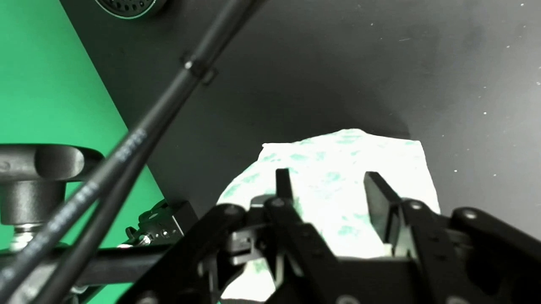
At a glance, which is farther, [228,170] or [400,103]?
[228,170]

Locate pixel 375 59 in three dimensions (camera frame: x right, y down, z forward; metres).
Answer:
(0.089, -0.081, 0.267)

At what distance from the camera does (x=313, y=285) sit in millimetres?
74

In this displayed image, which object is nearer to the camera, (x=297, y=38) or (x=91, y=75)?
(x=297, y=38)

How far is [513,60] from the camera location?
237 mm

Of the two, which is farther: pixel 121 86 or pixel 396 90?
pixel 121 86

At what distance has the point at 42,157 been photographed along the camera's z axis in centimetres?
15.5

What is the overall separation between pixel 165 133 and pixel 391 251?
300 mm

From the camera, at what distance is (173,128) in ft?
1.192

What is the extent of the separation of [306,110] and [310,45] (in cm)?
6.0

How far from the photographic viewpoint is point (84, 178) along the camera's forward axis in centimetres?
17.7

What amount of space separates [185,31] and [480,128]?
28.7 centimetres

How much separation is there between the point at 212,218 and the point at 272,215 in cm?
2.2

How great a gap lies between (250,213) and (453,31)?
225 mm

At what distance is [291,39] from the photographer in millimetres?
283

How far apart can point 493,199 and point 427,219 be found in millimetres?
221

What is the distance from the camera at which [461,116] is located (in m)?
0.263

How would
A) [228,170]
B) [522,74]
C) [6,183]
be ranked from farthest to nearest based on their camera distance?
[228,170] > [522,74] > [6,183]

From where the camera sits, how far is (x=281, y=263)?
0.343ft

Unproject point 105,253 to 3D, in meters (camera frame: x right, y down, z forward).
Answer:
(-0.092, 0.056, 0.173)

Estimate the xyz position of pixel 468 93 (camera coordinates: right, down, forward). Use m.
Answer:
(0.162, -0.049, 0.255)

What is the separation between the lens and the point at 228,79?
1.041ft

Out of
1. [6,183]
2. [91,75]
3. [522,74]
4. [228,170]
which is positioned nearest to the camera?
[6,183]
